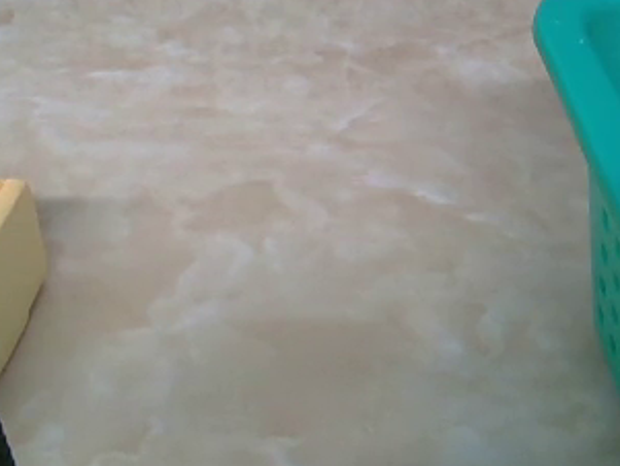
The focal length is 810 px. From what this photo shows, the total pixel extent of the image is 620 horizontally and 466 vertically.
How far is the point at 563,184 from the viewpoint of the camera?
312 millimetres

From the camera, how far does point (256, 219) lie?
296 millimetres

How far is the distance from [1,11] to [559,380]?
31.1 centimetres

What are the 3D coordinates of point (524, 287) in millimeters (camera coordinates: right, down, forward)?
(73, 18, 272)

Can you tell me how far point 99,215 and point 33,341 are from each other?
2.21 inches

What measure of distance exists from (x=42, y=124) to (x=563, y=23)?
219 millimetres

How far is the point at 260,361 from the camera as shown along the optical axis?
0.824ft

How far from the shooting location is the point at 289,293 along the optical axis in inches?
10.66

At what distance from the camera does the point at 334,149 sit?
0.33 m

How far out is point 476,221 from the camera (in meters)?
0.30

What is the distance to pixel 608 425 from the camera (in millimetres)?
234

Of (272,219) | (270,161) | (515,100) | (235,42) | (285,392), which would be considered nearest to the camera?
(285,392)

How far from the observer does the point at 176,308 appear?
0.27m

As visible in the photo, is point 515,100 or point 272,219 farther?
point 515,100

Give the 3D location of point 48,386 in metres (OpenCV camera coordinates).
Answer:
(-0.073, 0.043, 0.245)

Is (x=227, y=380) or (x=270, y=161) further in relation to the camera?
(x=270, y=161)

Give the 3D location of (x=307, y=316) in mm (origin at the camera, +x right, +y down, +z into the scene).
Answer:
(0, 26, 264)

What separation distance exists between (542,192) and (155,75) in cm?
17.5

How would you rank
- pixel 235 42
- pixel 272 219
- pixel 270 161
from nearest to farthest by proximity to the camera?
pixel 272 219
pixel 270 161
pixel 235 42

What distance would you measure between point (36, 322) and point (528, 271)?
0.16 meters

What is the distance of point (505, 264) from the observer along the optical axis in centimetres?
28.0

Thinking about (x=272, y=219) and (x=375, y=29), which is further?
(x=375, y=29)
